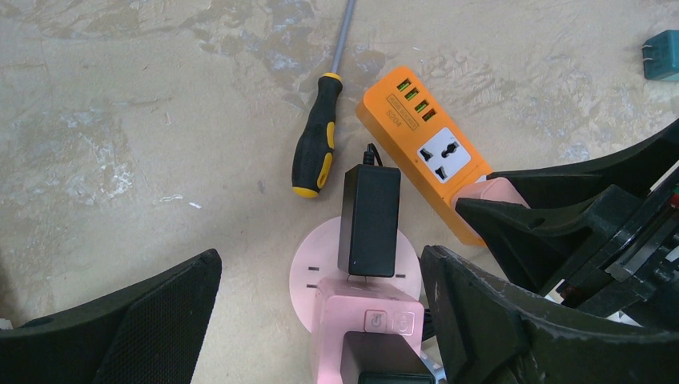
**How far off is the spot at pixel [378, 58] from whoever took this picture? [cm] Answer in JSON.**
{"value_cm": 30.3}

**Please estimate how far the pink socket cube at [371, 321] lies from the black adapter at [371, 220]. [cm] Answer in JSON.**
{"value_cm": 6.0}

**The pink socket cube at [371, 321] is how far from the camera? [cm] Answer in JSON.**
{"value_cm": 19.5}

**Which object has the greater depth, the spot at pixel [170, 26] or the black adapter at [371, 220]? Answer in JSON.**
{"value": "spot at pixel [170, 26]"}

**Distance from the black-and-yellow screwdriver at [314, 148] to the spot at pixel [383, 215]? [cm] Answer in JSON.**
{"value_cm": 7.9}

**What's the depth to the black-and-yellow screwdriver at [314, 148]? [cm] Answer in JSON.**
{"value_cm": 25.8}

